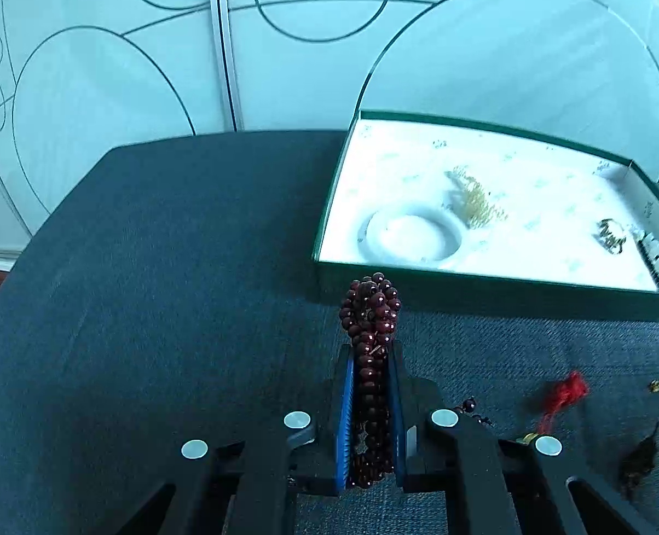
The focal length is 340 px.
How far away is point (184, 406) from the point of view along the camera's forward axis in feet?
0.512

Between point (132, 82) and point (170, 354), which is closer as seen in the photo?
point (170, 354)

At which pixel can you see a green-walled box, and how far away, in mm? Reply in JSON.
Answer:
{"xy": [520, 290], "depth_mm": 158}

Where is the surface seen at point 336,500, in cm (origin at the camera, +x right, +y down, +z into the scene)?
(0.0, 10.2, 12.2)

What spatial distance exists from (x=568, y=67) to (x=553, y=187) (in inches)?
6.92

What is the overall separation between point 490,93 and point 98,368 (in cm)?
45.9

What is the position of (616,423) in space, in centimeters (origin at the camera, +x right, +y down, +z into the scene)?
(15.7, 8.9, 12.0)

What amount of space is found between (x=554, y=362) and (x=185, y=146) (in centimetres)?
41.9

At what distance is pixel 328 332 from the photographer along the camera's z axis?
18.3cm

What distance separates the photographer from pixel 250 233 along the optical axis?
243 mm

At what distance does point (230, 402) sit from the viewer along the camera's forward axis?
0.157 m

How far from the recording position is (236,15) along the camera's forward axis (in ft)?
0.977

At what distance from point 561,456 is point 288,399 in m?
0.131

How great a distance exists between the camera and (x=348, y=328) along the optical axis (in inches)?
4.89

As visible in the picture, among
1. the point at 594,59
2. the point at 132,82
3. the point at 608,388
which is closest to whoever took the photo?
the point at 608,388

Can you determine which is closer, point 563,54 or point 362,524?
point 362,524

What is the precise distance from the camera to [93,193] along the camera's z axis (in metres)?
0.316

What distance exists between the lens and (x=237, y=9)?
29.1 cm
